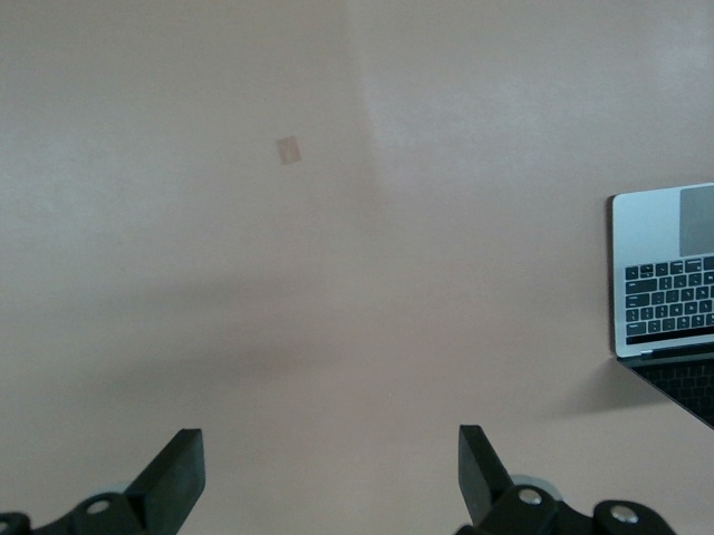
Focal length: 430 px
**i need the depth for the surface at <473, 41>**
49.2cm

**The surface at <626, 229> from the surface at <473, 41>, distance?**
29.1cm

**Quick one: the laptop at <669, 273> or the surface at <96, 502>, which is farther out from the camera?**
The laptop at <669, 273>

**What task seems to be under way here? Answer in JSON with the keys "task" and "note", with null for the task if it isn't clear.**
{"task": null, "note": "The gripper is open over a mostly bare surface, so no particular task is clear."}

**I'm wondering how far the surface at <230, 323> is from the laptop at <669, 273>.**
55.5cm

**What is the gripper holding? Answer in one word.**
Nothing

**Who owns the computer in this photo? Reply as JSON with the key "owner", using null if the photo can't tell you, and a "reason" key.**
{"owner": null, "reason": "The photo doesn't show who it belongs to."}

